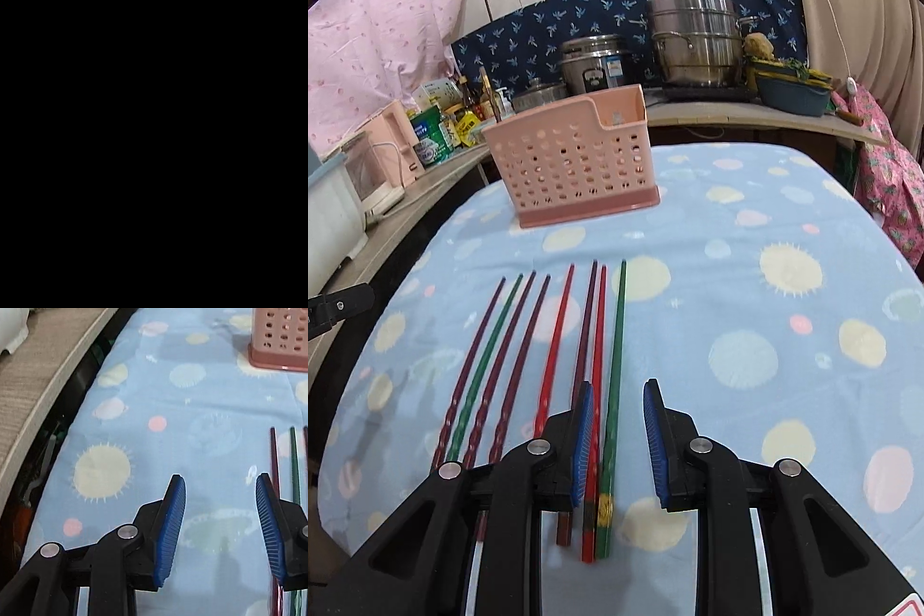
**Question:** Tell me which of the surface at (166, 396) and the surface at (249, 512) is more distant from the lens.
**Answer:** The surface at (166, 396)

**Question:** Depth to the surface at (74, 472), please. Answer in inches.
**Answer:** Around 10.9 inches

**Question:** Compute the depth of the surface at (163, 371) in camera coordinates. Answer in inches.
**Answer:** Around 13.1 inches

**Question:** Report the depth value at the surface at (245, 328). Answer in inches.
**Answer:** Around 14.0 inches

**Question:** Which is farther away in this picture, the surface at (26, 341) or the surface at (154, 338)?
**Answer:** The surface at (154, 338)

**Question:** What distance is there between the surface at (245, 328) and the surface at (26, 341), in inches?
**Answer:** Around 13.2 inches

